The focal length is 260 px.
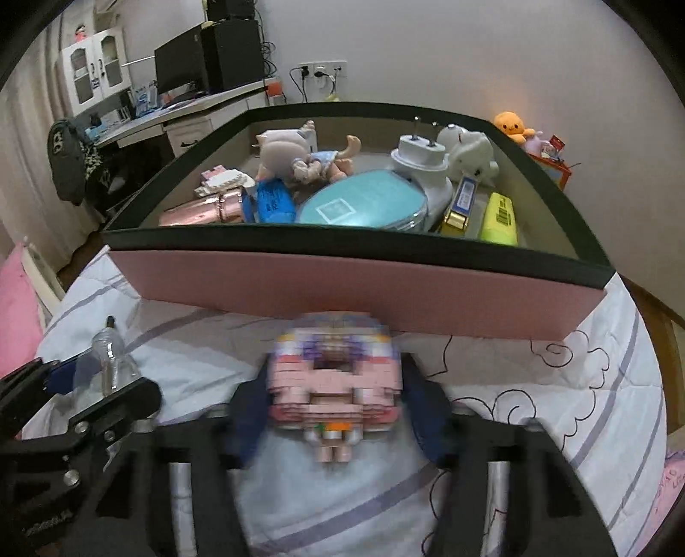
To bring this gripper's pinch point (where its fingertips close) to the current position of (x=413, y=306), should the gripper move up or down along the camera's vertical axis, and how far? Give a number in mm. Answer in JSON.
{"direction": "up", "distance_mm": 31}

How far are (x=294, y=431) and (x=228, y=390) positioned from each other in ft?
0.12

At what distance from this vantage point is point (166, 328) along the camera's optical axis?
0.438 ft

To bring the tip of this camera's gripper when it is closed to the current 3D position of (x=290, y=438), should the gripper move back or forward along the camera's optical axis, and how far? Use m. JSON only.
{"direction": "back", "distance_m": 0.031}

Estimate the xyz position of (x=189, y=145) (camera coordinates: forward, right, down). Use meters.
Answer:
(0.884, -0.646, -0.643)

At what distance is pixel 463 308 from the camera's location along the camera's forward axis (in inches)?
4.21

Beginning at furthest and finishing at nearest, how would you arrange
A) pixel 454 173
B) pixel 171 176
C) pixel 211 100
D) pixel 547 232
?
pixel 211 100
pixel 454 173
pixel 171 176
pixel 547 232

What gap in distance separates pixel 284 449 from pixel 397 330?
0.08 m

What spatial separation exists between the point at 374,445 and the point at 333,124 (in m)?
0.29

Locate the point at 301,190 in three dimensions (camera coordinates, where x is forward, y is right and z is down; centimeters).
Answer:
(20.3, -3.0, -8.4)

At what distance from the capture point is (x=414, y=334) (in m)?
0.13

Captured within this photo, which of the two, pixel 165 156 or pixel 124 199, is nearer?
pixel 124 199

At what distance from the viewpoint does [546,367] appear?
106 mm

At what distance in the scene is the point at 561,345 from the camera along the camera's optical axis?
112mm

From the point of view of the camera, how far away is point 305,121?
251mm

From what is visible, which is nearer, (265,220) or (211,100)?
(265,220)

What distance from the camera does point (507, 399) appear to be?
3.97 inches

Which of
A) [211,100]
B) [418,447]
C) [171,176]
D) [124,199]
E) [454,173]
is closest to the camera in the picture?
[418,447]

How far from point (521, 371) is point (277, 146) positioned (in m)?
0.21

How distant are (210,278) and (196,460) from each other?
87 mm

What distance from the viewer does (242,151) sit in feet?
0.83

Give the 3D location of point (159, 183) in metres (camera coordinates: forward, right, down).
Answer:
(0.150, -0.131, -0.082)

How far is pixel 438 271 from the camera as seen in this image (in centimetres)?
9.3

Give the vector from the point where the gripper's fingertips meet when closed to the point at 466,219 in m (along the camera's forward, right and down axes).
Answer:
(0.018, 0.079, -0.083)

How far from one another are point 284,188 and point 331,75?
4.013ft

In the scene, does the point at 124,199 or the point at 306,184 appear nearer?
the point at 306,184

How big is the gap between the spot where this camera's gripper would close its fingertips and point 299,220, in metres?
0.08
